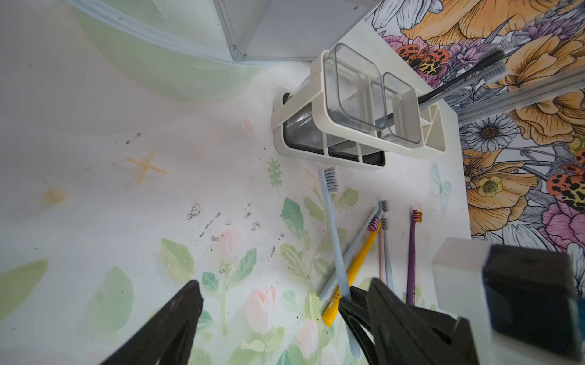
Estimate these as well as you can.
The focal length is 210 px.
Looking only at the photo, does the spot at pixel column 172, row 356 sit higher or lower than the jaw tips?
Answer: lower
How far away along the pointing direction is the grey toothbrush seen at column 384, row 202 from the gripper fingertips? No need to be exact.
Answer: around 249 millimeters
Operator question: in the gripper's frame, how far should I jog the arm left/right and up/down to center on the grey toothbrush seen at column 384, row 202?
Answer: right 179 millimeters; down 118 millimeters
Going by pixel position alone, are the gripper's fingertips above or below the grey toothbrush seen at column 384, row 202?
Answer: below
